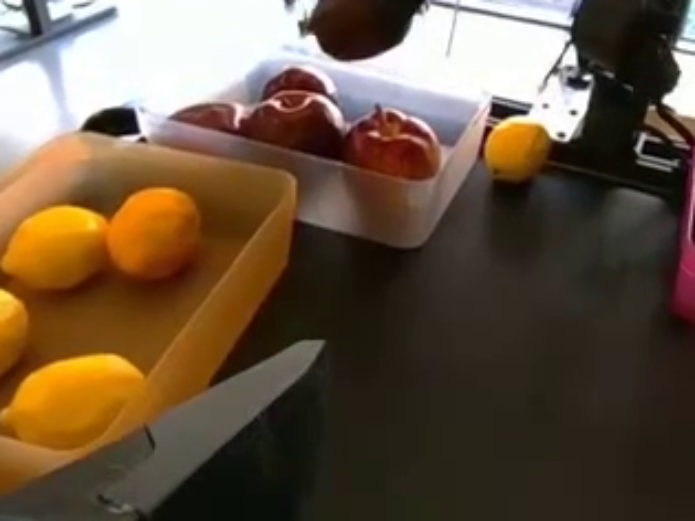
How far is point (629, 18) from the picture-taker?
0.559m

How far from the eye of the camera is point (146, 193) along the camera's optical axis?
1.749ft

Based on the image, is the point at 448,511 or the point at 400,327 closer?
the point at 448,511

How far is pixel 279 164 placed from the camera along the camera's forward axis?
1.823 feet

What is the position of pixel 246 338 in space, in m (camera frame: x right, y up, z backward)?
(-0.065, -0.052, -0.492)

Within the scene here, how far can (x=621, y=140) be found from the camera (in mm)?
644

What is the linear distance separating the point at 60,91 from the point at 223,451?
3.021 m

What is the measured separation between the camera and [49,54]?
10.242ft

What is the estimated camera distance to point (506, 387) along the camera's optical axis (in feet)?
1.484

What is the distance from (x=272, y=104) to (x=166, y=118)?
0.085 metres

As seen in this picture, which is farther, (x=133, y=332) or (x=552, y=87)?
(x=552, y=87)

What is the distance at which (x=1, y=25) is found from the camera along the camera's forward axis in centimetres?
331.0

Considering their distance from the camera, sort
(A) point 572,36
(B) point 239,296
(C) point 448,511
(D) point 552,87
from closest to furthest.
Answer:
(C) point 448,511
(B) point 239,296
(A) point 572,36
(D) point 552,87

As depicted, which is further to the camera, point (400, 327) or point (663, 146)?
point (663, 146)

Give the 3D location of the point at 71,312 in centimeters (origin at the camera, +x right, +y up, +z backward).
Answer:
(-18.0, -3.5, -50.8)

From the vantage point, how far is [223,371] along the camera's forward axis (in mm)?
468

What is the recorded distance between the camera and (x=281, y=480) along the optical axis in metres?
0.091

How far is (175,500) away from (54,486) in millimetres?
11

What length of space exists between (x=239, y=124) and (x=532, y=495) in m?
0.364

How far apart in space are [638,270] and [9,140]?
2.433m

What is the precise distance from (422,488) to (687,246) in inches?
9.49

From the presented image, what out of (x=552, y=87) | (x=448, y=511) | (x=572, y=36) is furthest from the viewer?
(x=552, y=87)

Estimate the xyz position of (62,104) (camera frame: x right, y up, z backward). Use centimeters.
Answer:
(-100.5, 55.9, -275.8)
